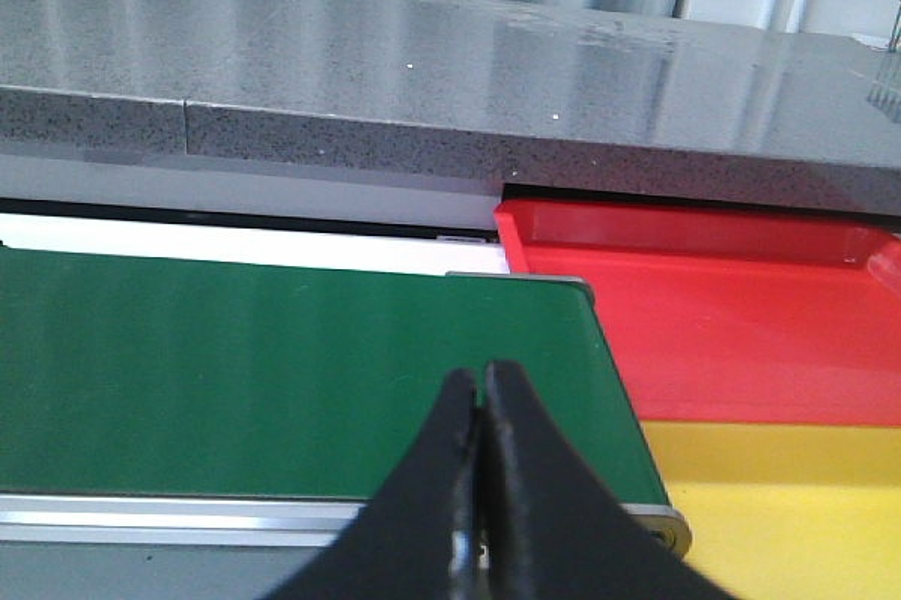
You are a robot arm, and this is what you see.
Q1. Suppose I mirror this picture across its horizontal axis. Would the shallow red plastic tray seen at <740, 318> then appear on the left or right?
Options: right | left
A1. right

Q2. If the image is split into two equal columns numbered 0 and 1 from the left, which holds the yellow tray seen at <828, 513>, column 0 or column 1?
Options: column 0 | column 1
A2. column 1

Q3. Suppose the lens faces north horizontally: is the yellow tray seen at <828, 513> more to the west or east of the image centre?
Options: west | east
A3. east

